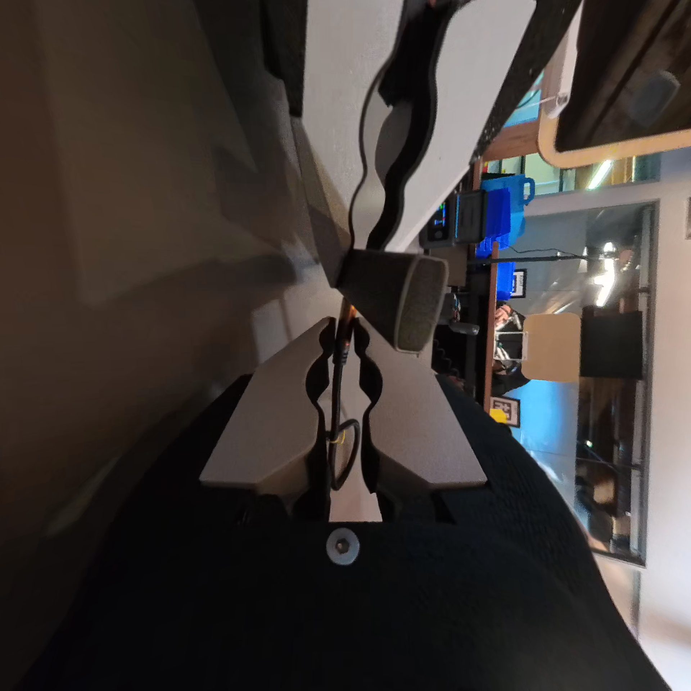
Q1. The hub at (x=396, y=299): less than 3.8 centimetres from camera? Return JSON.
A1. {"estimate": false}

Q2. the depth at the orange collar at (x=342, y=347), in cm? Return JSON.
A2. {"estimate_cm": 13.6}

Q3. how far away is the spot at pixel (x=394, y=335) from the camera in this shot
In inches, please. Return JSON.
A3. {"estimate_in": 3.0}

